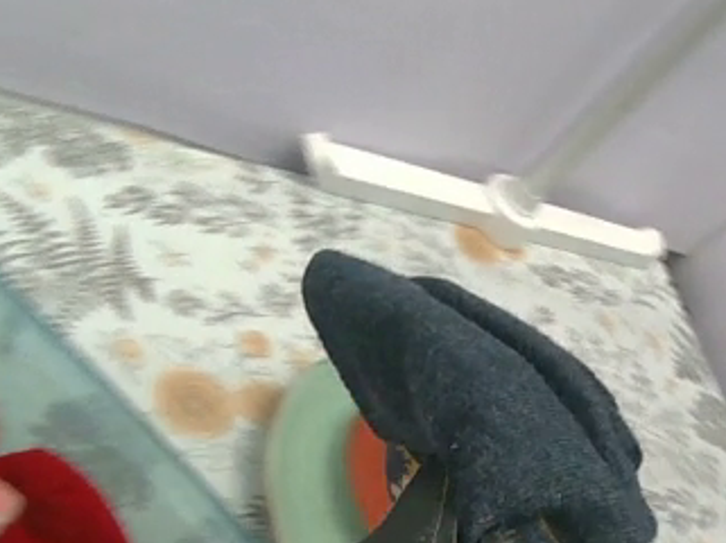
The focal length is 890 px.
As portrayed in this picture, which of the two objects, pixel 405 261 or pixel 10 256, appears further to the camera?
pixel 405 261

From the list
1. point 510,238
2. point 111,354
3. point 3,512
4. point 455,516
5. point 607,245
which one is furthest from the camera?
point 607,245

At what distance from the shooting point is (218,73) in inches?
22.35

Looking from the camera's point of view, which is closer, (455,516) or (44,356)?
(455,516)

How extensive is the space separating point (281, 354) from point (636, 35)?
0.339 meters

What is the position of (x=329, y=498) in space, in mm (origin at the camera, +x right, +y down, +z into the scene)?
(-17, 117, 453)

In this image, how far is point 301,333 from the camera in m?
0.533

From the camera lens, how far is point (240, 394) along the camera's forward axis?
48.3cm

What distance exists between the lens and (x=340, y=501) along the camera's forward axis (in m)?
0.455

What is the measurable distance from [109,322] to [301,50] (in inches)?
8.26

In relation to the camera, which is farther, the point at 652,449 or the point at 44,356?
the point at 652,449

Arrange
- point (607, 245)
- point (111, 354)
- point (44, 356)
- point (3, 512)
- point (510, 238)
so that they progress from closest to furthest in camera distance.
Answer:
point (3, 512) → point (44, 356) → point (111, 354) → point (510, 238) → point (607, 245)

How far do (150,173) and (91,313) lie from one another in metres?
0.112

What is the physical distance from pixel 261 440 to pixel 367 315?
13.33 inches

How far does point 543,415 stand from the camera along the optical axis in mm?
120

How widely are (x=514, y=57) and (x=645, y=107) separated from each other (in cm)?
14.0

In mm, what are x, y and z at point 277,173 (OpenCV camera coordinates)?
(-55, -63, 607)

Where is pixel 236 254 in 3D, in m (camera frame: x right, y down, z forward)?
(-0.073, -0.009, 0.542)

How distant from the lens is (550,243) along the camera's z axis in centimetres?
73.5

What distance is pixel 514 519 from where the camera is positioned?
0.108 meters

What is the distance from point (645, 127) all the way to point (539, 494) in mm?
648

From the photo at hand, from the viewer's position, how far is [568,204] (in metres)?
0.766

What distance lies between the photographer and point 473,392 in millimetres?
124
